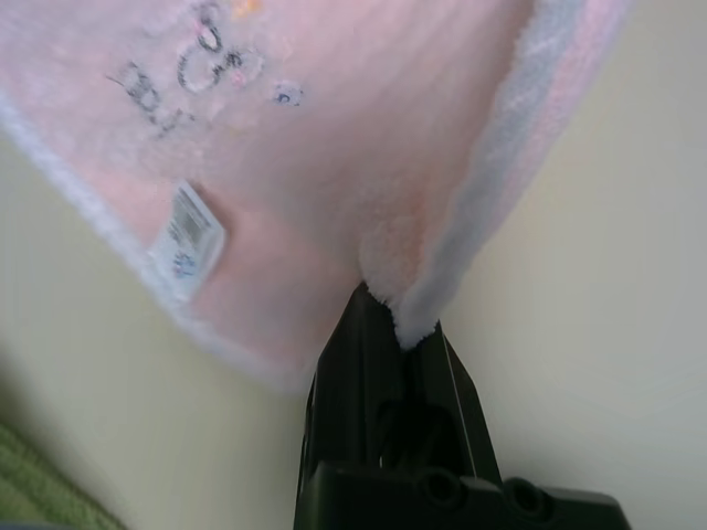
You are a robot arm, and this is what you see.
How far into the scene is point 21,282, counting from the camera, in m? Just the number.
0.209

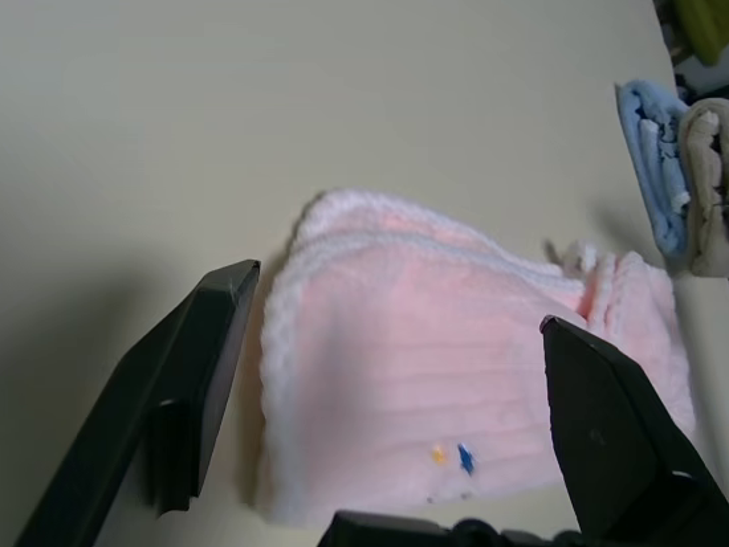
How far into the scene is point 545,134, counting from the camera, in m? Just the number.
0.390

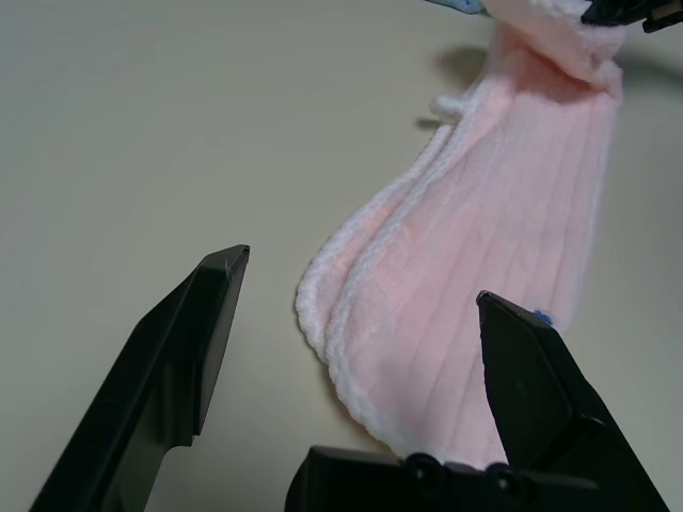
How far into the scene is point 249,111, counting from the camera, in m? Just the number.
0.304

